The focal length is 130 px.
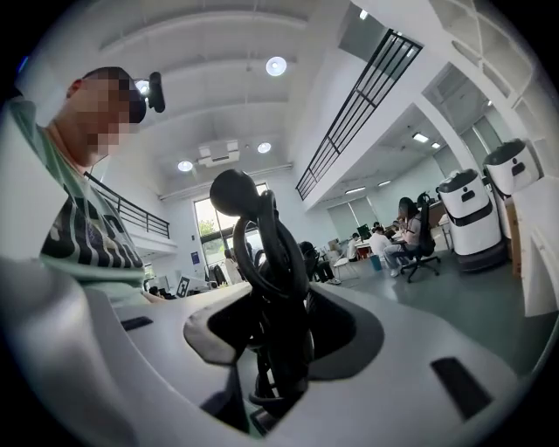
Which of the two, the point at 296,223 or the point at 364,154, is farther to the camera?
the point at 296,223

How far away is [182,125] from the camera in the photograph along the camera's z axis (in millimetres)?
3442

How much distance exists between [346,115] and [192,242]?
6646 millimetres

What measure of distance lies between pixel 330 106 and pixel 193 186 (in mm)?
5839

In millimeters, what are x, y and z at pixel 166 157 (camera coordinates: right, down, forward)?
(-4833, -2523, 4162)

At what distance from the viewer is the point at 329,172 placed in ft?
12.284

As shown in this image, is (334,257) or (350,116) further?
(334,257)

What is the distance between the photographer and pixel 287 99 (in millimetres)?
3955

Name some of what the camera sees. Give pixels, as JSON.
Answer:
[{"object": "hair dryer", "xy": [273, 278]}]

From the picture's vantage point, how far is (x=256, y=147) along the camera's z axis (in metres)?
5.604

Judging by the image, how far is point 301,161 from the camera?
5.122 m

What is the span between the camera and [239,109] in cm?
379.7

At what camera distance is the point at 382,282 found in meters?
1.798

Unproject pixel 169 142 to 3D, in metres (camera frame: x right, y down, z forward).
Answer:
(-4.356, -2.894, 3.727)

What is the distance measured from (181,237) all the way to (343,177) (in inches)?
249.27

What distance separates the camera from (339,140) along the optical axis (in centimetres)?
309.8

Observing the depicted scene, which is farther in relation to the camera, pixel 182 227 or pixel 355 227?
pixel 355 227

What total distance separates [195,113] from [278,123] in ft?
10.446
